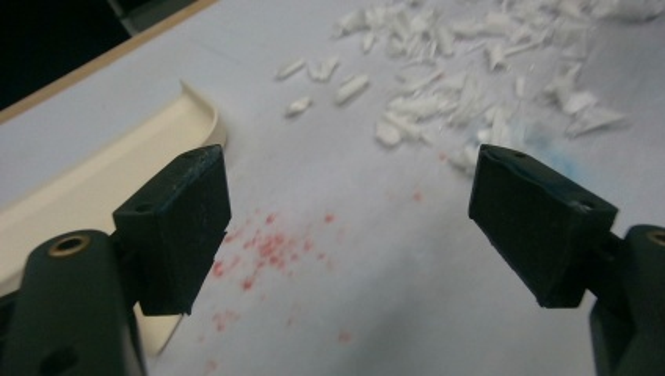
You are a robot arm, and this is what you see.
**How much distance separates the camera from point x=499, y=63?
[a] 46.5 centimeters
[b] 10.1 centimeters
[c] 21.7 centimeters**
[c]

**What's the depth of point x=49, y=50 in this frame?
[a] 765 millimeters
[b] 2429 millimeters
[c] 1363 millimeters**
[c]

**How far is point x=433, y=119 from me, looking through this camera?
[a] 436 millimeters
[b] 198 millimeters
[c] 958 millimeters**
[b]

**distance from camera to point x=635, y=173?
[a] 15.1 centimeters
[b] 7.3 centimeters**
[a]

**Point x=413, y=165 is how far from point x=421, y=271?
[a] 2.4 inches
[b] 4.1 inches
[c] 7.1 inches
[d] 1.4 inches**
[a]

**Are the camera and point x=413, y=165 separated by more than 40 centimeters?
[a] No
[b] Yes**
[a]

